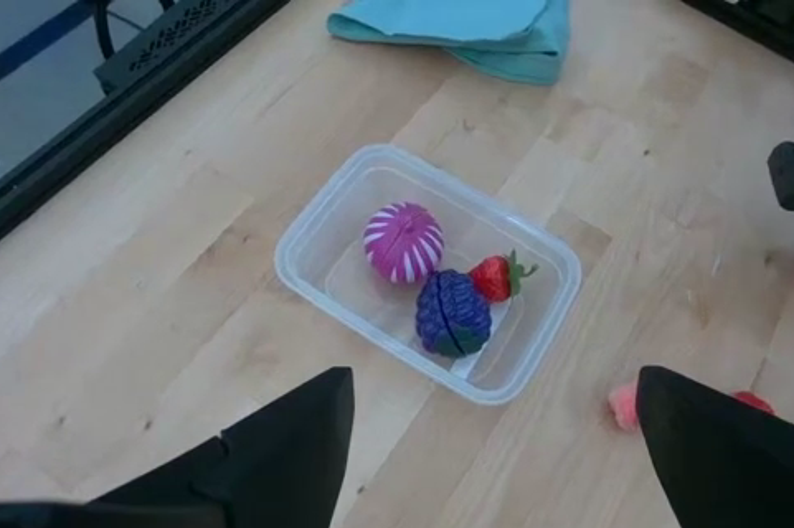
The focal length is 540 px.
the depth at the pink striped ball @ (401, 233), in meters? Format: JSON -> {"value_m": 0.351}
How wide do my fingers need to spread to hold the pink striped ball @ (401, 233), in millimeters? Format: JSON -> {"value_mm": 53}
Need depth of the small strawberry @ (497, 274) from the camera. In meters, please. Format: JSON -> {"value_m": 0.362}
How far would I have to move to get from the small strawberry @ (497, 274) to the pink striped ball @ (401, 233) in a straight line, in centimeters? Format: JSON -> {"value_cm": 7.0}
